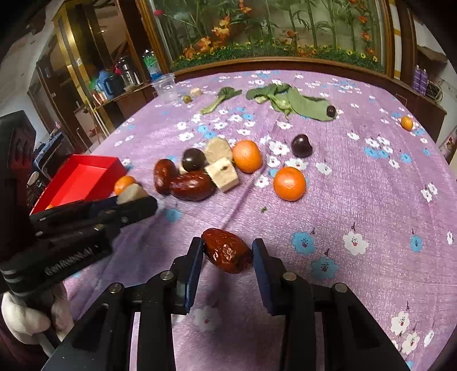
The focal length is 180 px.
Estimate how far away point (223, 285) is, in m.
0.126
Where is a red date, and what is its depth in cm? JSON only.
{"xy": [226, 251], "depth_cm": 11.1}
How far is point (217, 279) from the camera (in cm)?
13.1
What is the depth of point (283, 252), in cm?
13.4
